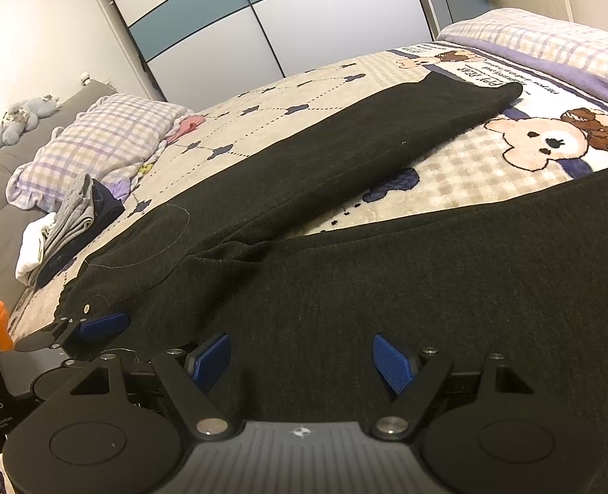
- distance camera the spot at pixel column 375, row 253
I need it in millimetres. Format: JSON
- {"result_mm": 208}
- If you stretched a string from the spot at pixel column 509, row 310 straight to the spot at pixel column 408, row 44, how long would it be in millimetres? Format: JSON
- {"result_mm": 1717}
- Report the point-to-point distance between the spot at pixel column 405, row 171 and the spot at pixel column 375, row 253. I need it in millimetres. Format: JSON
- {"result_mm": 124}
